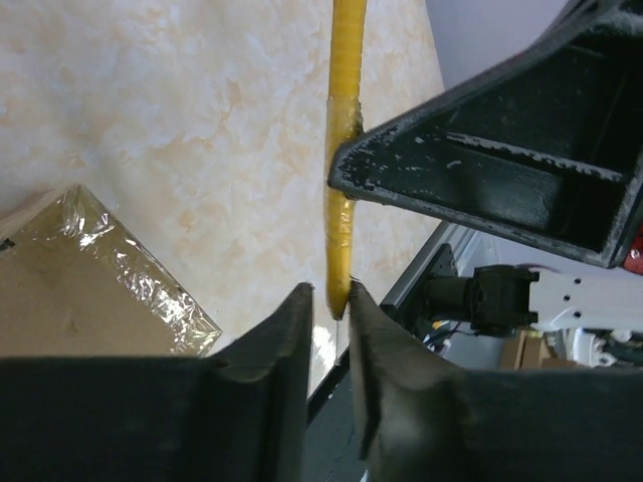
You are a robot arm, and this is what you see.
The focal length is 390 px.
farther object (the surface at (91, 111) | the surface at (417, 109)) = surface at (91, 111)
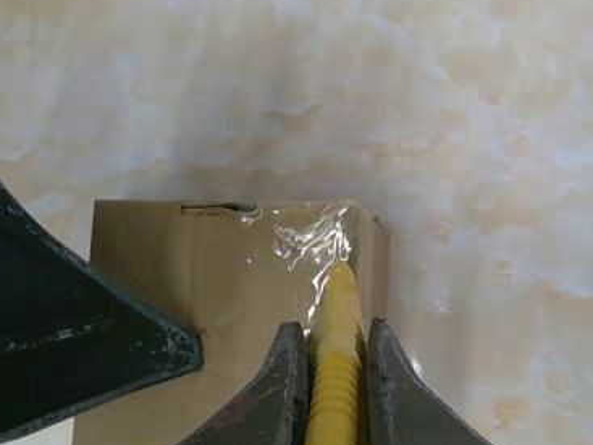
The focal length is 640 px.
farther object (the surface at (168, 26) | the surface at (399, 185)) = surface at (168, 26)
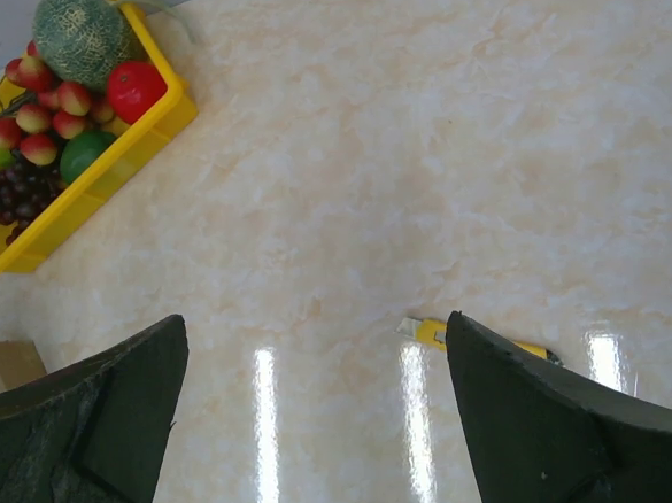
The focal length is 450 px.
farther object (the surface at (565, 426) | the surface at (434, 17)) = surface at (434, 17)
